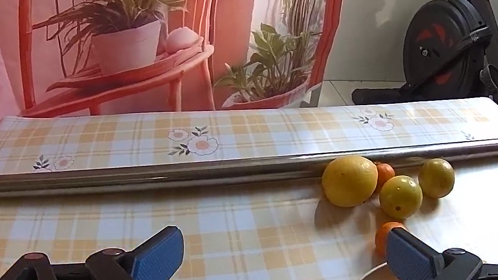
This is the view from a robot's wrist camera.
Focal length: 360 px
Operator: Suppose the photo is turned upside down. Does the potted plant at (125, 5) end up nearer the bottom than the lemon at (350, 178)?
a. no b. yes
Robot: b. yes
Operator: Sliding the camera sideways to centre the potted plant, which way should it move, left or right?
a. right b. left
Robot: b. left
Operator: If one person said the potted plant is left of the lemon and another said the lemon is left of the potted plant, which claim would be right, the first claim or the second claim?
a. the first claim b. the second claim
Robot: a. the first claim
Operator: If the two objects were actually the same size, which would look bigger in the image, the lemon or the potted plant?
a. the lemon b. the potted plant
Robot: a. the lemon
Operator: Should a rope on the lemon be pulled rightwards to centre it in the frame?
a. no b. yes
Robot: a. no
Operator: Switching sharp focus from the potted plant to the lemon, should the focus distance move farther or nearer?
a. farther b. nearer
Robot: b. nearer
